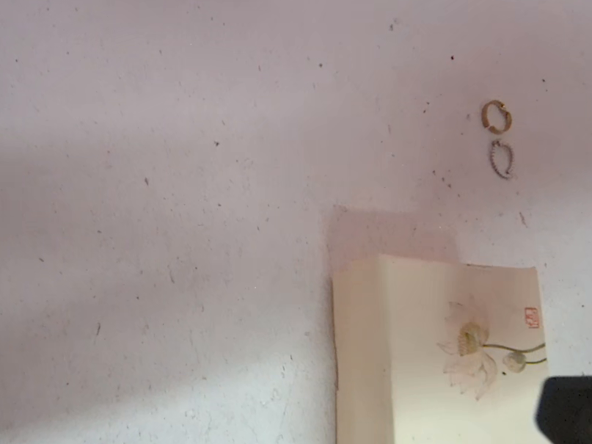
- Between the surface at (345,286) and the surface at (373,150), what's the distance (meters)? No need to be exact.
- approximately 0.07 metres
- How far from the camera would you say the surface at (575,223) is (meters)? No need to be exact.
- approximately 0.31 metres
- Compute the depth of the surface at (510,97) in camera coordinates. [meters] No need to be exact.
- approximately 0.31 metres
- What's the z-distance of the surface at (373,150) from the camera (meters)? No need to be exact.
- approximately 0.25 metres
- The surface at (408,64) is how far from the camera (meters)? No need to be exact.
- approximately 0.28 metres
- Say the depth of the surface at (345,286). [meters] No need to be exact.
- approximately 0.22 metres
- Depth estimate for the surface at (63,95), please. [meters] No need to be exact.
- approximately 0.18 metres
